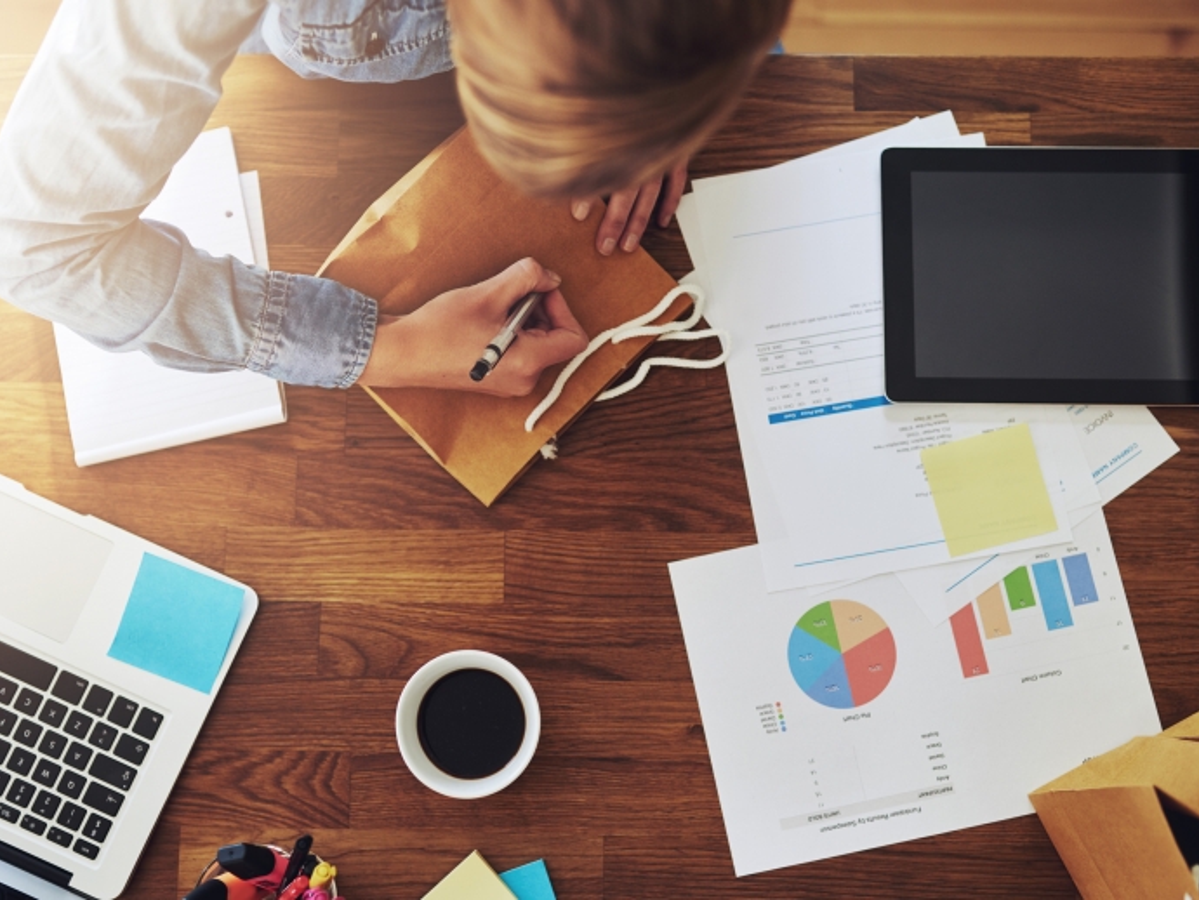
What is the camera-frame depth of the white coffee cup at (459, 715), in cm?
76.7
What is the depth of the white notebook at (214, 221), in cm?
85.2
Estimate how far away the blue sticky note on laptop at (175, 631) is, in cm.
82.0
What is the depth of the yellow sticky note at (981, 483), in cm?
84.8
